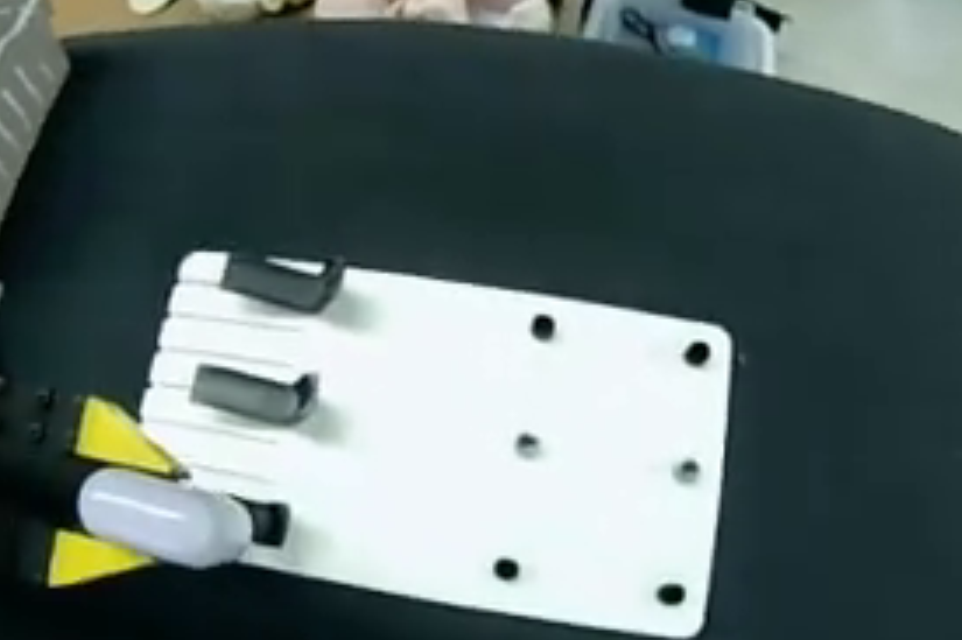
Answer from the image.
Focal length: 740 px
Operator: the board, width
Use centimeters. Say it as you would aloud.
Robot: Sixteen centimetres.
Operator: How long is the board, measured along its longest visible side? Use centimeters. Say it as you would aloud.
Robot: Thirty centimetres.
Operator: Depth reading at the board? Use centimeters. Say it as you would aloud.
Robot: Thirty-six centimetres.
